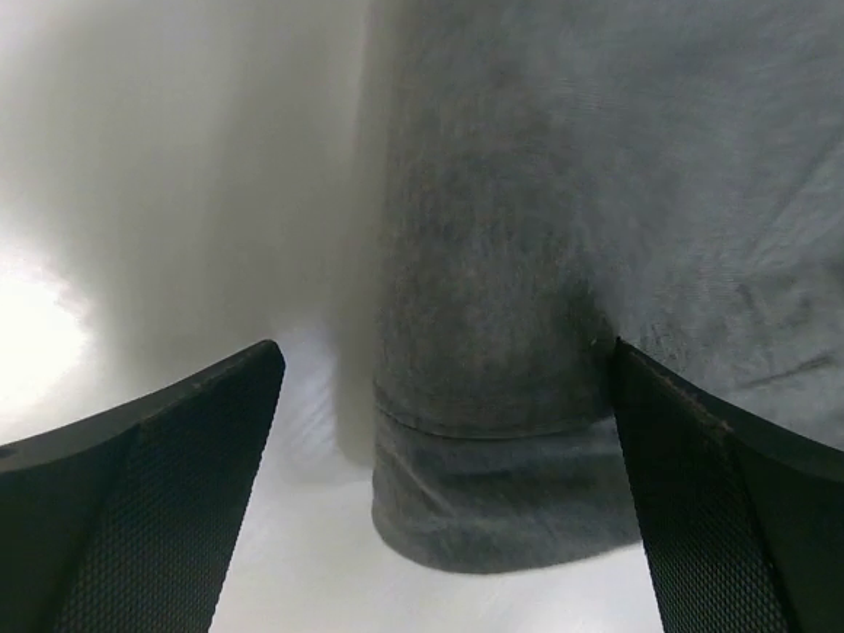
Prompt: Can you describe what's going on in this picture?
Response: A close-up view shows dark grey fabric lying on a pale, slightly shiny surface. Two black textured gripper fingers reach in from the lower corners, with the right one overlapping the fabric.

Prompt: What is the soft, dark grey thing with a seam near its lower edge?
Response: It looks like a piece of grey fabric, possibly a garment or cloth.

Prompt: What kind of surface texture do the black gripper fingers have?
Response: They have a fine, closely spaced ridged or mesh-like texture.

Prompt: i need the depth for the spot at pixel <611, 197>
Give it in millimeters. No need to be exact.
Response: Relative to the camera, the spot at pixel <611, 197> sits at a depth of 146 mm.

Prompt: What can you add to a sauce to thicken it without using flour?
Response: Cornstarch mixed with cold water

